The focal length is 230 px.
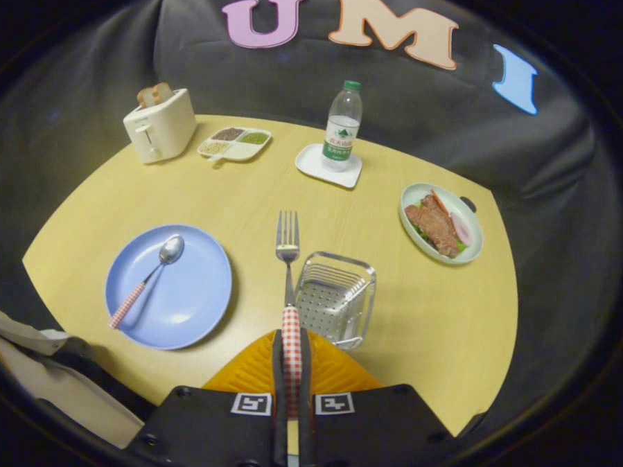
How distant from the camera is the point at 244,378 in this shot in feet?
0.257

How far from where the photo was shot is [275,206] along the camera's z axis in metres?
0.402

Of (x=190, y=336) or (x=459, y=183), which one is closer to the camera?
(x=190, y=336)

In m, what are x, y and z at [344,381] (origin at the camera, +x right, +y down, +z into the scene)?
(0.016, 0.074, 0.079)

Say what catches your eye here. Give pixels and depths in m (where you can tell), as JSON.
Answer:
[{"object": "oval dish", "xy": [440, 224], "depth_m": 0.362}, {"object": "spoon", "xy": [147, 280], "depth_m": 0.272}, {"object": "water bottle", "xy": [342, 127]}, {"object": "small white tray", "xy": [328, 168], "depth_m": 0.463}, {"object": "fork", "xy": [287, 276]}, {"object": "blue plate", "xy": [179, 310], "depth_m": 0.265}]

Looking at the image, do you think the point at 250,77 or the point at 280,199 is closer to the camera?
the point at 280,199

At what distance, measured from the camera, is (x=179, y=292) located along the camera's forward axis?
281mm

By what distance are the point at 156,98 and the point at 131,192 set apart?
0.913 ft

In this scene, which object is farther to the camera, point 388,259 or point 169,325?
point 388,259

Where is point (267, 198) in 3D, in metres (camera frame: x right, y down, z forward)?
(-0.080, -0.075, 0.412)

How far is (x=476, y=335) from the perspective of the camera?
0.282 meters

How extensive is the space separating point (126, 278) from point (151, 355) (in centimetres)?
14.9

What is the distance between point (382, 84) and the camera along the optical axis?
0.457 metres

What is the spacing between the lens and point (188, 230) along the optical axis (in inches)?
12.87

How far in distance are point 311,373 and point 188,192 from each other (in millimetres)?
441

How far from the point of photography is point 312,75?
1.610 feet

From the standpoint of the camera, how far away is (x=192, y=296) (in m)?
0.281

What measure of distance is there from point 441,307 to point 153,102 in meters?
0.781
